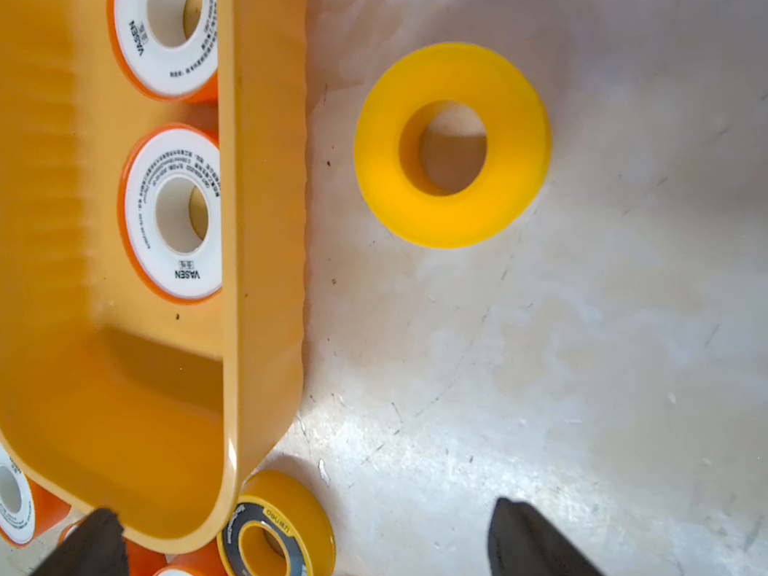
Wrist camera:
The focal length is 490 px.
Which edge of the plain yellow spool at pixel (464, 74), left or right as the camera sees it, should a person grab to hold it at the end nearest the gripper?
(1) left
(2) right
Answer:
1
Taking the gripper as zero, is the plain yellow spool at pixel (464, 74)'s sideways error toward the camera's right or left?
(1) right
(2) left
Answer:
1
